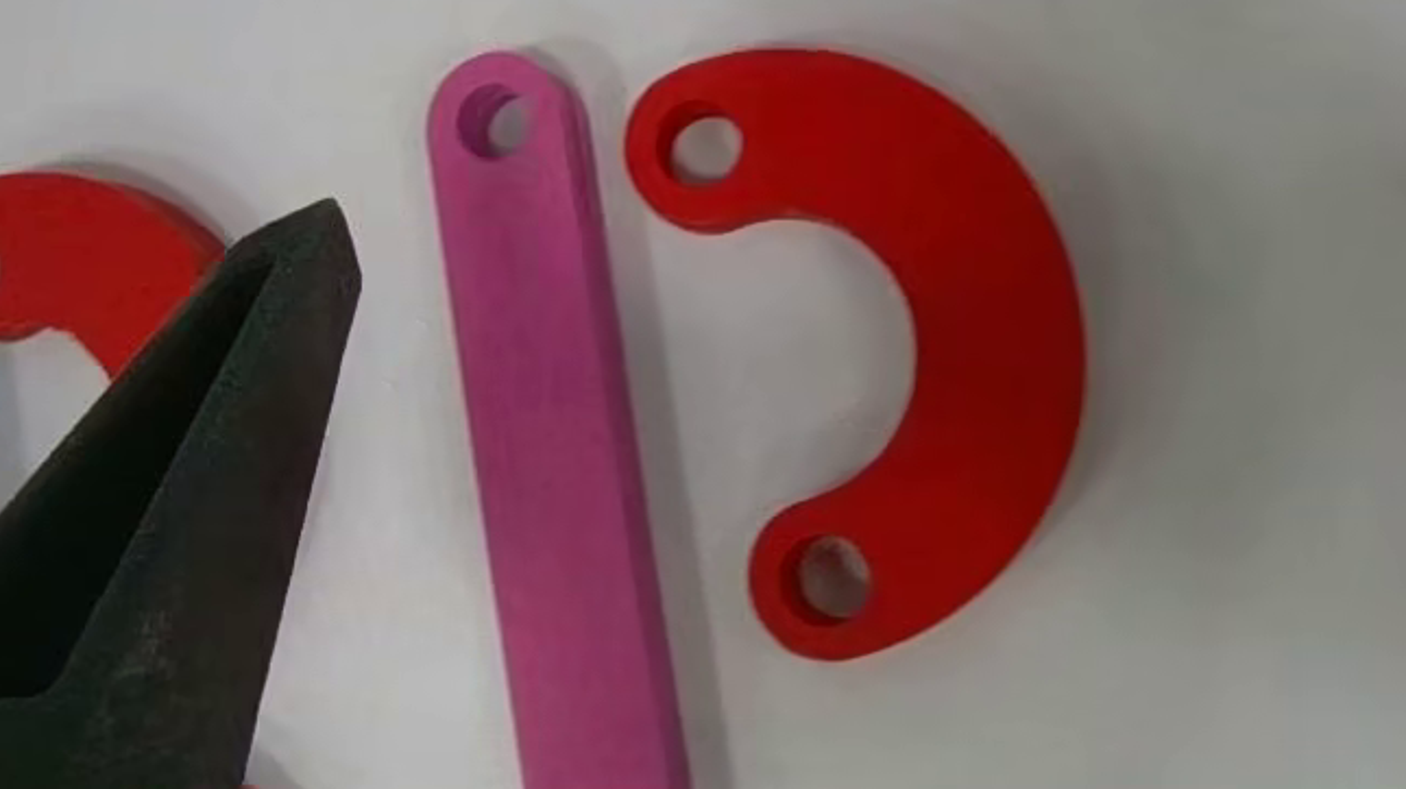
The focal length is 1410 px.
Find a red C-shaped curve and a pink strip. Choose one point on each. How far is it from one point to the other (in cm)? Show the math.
Red C-shaped curve: at (870, 158), depth ≈ 15.3 cm
Pink strip: at (522, 223), depth ≈ 16.3 cm
Difference in the image plane ≈ 4.0 cm
Depth difference = 16.3 - 15.3 = 1.0 cm
Total distance = sqrt(difference in the image plane^2 + depth difference^2) = sqrt(4.0^2 + 1.0^2) = 4.1 cm
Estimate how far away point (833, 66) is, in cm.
15.4
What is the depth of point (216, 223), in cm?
18.2
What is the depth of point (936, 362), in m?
0.151
